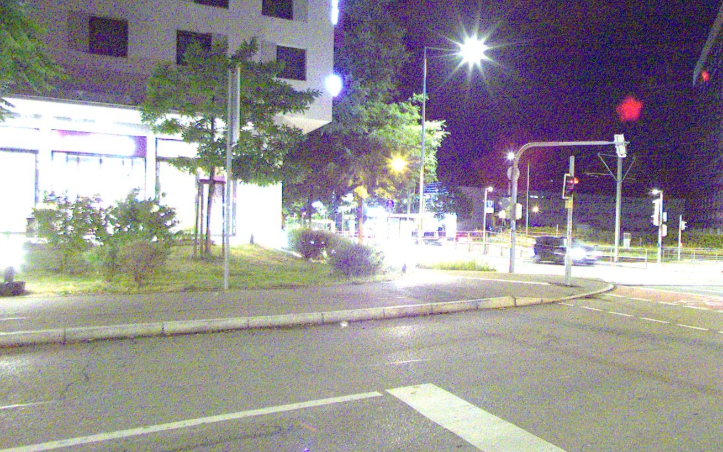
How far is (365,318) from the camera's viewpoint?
827cm

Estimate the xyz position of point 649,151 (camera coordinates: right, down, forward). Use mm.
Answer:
(19809, -4935, 36312)

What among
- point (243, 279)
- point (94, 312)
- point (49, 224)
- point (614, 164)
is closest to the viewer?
point (94, 312)

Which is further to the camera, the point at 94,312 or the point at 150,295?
the point at 150,295

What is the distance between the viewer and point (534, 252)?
3262 cm

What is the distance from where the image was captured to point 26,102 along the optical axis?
1721 cm

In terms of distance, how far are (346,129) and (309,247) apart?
15413mm

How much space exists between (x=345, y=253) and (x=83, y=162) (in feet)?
39.7

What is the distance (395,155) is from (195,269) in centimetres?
2011

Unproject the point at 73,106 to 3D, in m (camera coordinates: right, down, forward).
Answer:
(-8.99, -3.60, 17.64)

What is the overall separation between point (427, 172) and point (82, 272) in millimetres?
22809

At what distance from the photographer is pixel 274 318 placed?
7673mm

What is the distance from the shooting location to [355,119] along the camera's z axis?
31093 millimetres

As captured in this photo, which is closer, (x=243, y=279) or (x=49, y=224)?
(x=243, y=279)

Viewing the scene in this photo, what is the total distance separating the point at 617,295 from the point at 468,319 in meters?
5.49

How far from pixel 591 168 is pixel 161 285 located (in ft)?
110

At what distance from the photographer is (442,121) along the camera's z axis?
108 ft

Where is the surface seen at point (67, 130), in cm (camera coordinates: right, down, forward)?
(-991, -309, 1902)

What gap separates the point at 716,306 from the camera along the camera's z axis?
1036 cm

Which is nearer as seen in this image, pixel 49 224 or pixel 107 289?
pixel 107 289

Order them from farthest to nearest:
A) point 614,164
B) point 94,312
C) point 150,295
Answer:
1. point 614,164
2. point 150,295
3. point 94,312

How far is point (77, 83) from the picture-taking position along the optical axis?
19114mm

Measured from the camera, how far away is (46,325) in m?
6.47
